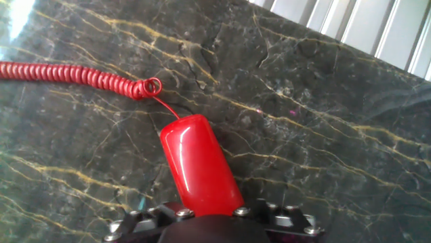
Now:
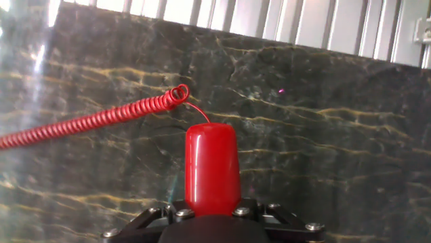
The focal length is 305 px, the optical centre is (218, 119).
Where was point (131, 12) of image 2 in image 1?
out of view
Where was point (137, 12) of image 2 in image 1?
out of view
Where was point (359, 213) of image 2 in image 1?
out of view
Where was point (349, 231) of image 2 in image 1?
out of view
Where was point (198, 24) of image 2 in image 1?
out of view
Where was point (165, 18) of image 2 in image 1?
out of view
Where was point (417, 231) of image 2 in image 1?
out of view
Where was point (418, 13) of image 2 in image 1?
out of view
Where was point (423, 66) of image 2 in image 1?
out of view
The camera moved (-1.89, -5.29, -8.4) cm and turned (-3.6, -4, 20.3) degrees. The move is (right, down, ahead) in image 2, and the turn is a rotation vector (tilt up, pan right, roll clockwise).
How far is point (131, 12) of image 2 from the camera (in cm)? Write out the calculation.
Same point in image 1: out of view, so can't triangulate
Depth ≈ 38.0 cm
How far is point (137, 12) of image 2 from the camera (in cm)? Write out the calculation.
Same point in image 1: out of view, so can't triangulate
Depth ≈ 38.0 cm
